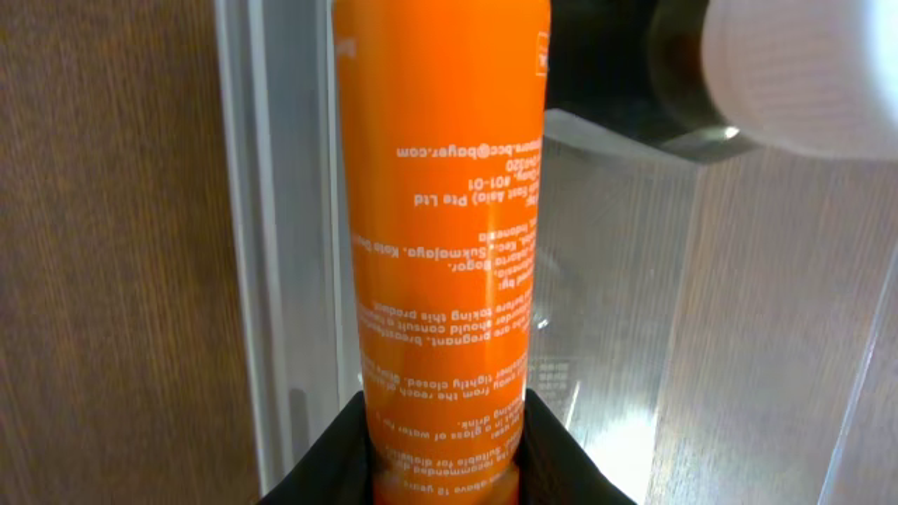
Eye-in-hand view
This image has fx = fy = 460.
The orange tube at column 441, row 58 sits 5.4 centimetres from the camera.
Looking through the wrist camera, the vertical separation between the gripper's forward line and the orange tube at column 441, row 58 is 6.9 centimetres up.
